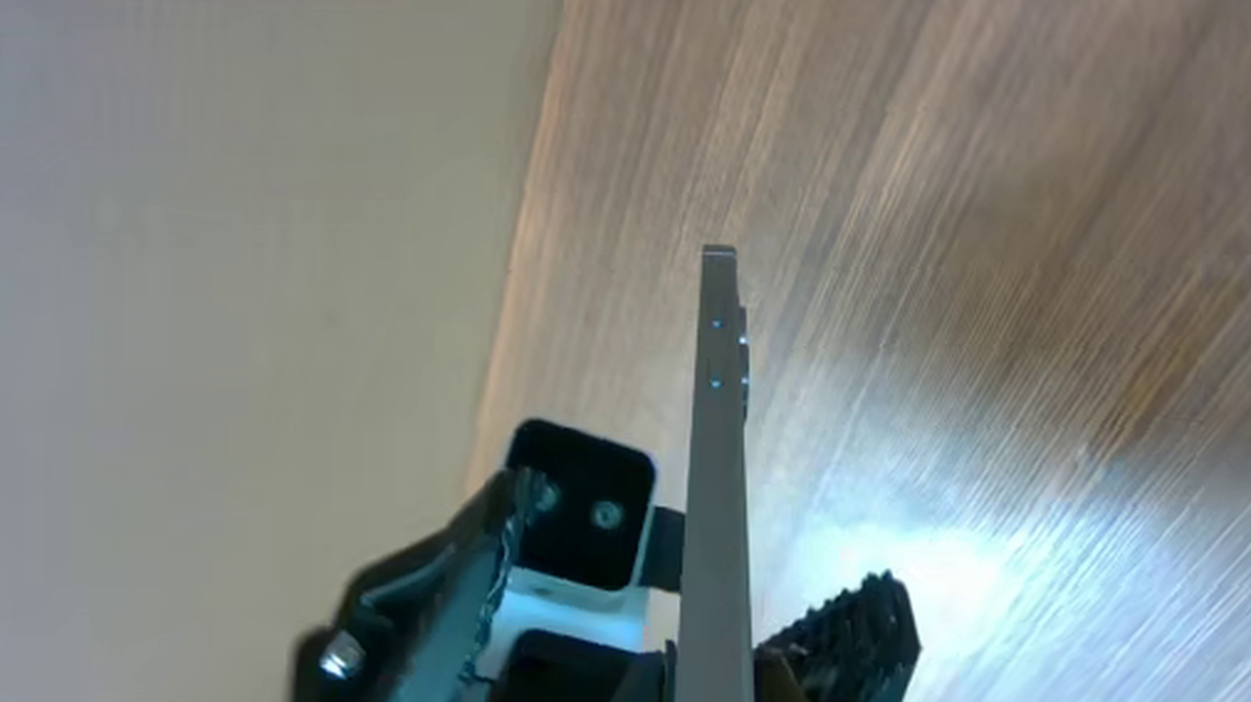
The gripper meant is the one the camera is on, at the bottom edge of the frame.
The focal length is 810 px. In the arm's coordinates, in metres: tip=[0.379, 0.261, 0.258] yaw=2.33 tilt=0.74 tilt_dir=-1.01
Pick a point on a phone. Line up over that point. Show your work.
Phone: at (718, 451)
Going straight down, the gripper lands at: (1218, 335)
Error right in the picture: about -0.015 m
Error up in the picture: about 0.022 m (measured parallel to the ground, though from here the point appears below the landing spot)
Picture right, in the arm's axes = (cos(yaw), sin(yaw)) = (cos(2.33), sin(2.33)) = (-0.688, 0.725)
Picture up, in the arm's axes = (-sin(yaw), cos(yaw)) = (-0.725, -0.688)
Move = error right * picture right + error up * picture up = -0.015 * (-0.688, 0.725) + 0.022 * (-0.725, -0.688) = (-0.006, -0.026) m
Goal = tip + move = (0.379, 0.261) + (-0.006, -0.026) = (0.373, 0.235) m
Distance to move = sqrt((-0.006)^2 + (-0.026)^2) = 0.027 m
Lined up before moving (within 0.02 m)? 0.027 >= 0.02, so no
